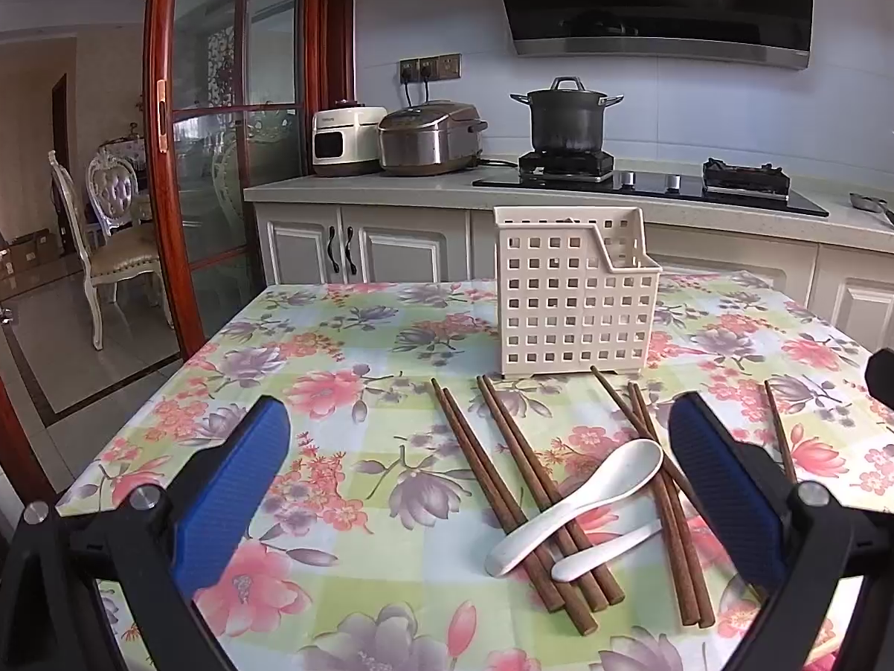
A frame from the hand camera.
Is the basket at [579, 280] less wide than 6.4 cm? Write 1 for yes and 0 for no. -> 0
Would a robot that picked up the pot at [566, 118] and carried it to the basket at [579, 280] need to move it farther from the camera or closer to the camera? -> closer
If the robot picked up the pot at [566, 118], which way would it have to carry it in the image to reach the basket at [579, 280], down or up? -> down
